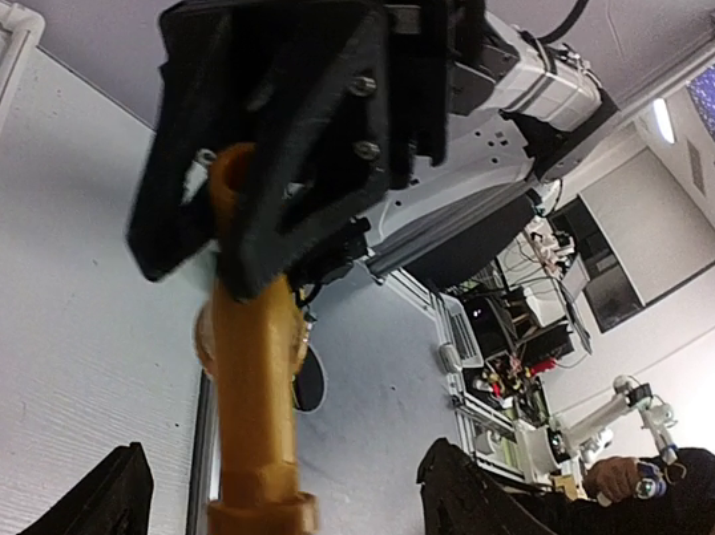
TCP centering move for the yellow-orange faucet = 0.4 in left, 0.9 in up
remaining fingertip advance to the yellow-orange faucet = 0.7 in
